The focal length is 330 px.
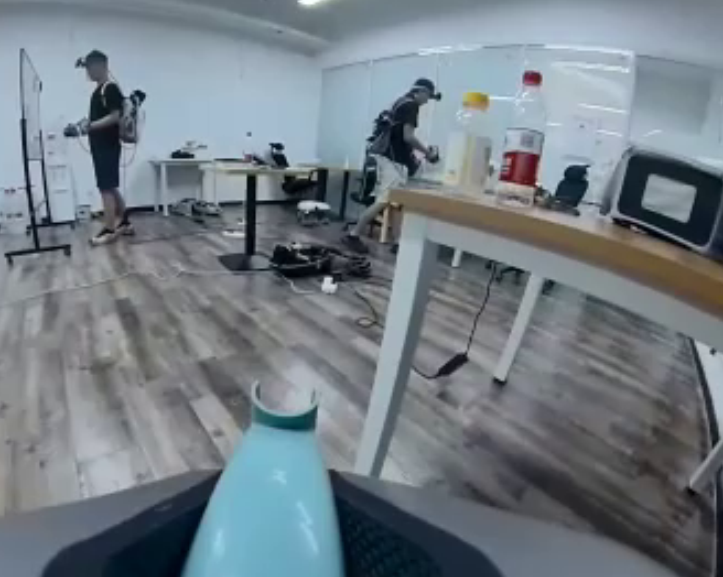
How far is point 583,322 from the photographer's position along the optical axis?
2.425 m

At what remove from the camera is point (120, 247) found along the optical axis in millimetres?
2514

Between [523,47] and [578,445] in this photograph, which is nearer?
[578,445]

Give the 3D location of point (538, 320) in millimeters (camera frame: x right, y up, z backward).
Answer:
(1255, -211, -2299)

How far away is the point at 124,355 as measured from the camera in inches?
45.43

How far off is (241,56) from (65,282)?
4.393m

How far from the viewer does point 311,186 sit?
5396 mm

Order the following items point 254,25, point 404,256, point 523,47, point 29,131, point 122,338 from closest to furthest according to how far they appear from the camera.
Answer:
point 404,256
point 122,338
point 29,131
point 523,47
point 254,25

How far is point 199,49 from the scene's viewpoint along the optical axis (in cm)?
384.3

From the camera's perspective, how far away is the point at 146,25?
3225mm

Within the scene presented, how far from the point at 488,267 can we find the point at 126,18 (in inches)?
214.21

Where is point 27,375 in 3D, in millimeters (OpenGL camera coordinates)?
(-1291, -337, -872)

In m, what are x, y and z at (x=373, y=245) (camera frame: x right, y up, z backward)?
(0.136, 0.463, -3.627)

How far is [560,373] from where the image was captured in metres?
1.634

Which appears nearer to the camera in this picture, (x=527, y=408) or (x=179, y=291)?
(x=527, y=408)

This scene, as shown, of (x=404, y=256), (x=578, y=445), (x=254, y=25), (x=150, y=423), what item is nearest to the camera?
(x=404, y=256)

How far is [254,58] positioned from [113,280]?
173.80 inches

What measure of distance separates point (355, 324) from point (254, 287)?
74.7cm

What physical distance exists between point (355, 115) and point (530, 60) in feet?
8.505

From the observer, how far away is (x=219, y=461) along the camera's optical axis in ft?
2.672

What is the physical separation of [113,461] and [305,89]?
19.611ft

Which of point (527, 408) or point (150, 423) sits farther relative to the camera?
point (527, 408)

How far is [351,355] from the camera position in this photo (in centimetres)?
148.8
